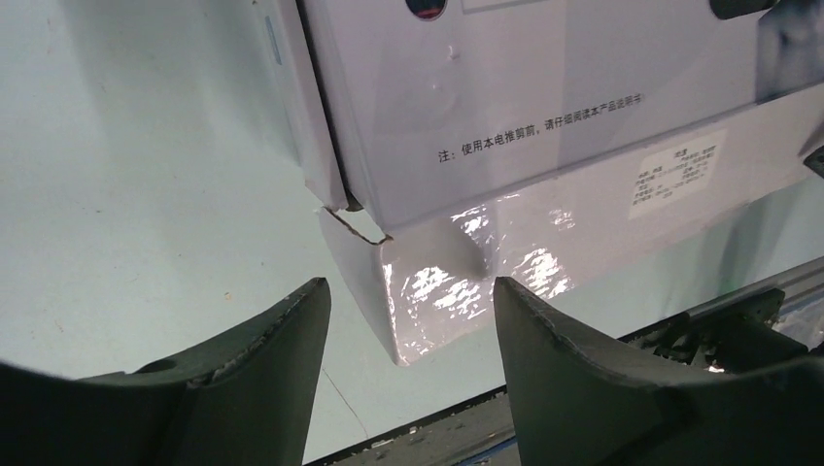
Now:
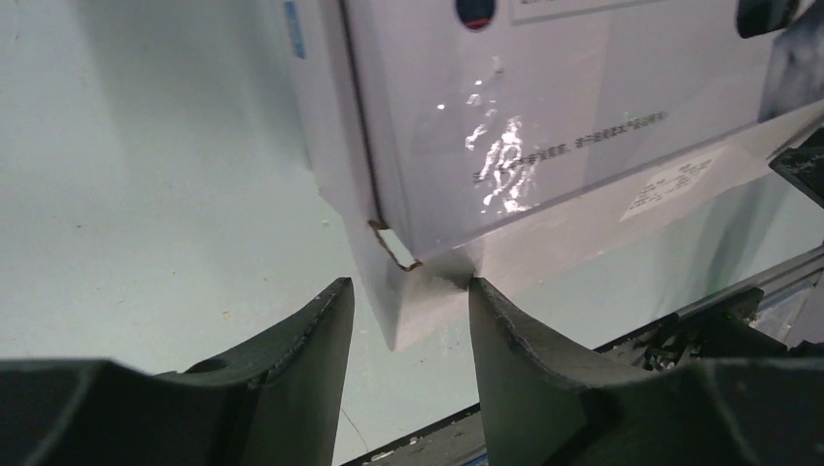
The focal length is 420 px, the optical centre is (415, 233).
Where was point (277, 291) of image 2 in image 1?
[273, 275]
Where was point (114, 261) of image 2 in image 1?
[128, 243]
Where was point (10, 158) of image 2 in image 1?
[44, 153]
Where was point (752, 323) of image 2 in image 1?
[775, 326]
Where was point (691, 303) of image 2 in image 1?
[702, 303]
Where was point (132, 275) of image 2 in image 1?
[144, 256]
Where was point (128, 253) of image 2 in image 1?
[141, 237]
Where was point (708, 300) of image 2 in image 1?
[722, 300]
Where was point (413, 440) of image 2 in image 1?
[413, 429]
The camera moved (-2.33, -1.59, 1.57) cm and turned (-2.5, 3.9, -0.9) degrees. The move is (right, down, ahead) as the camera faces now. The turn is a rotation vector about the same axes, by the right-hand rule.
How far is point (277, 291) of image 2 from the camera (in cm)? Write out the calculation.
Same point in image 1: (273, 275)
Lens distortion: small
Without the rotation = (273, 275) rotated by (2.5, -3.9, 0.9) degrees = (240, 255)
Parallax in x = 240 − 277 = -37 px
Pixels from centre = 240 − 415 = -175 px
Depth = (focal length × move right − pixels from centre × move ahead) ÷ parallax = (420 × (-2.33) − (-175) × 1.57) ÷ (-37) = (-978.6 − (-274.75)) ÷ (-37) = -703.85 ÷ (-37) = 19.0 cm
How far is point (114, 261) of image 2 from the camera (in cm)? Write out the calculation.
Same point in image 1: (128, 243)
Lens distortion: small
Without the rotation = (128, 243) rotated by (2.5, -3.9, 0.9) degrees = (84, 220)
Parallax in y = 220 − 261 = -41 px
Pixels from centre = 220 − 233 = -13 px
Depth = (focal length × move down − pixels from centre × move ahead) ÷ parallax = (420 × (-1.59) − (-13) × 1.57) ÷ (-41) = (-667.8 − (-20.41)) ÷ (-41) = -647.39 ÷ (-41) = 15.8 cm
